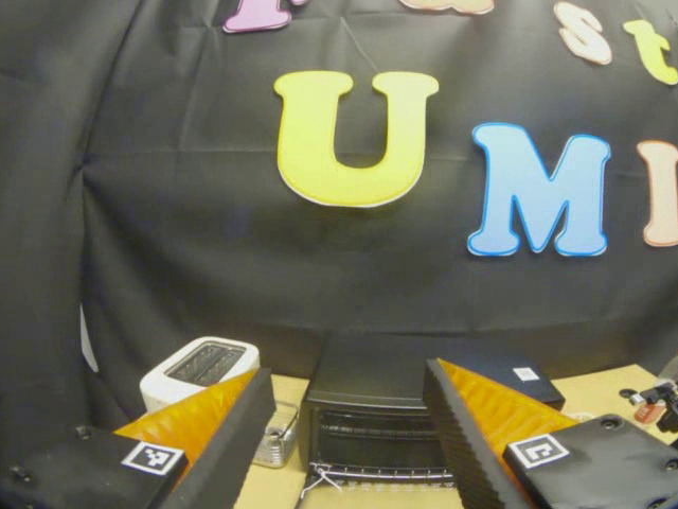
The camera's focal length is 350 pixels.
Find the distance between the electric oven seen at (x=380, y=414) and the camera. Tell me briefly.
Around 36.3 cm.
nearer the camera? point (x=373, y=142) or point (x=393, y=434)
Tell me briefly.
point (x=393, y=434)
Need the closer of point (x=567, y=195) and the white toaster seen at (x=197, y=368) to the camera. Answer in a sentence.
The white toaster seen at (x=197, y=368) is nearer the lens.
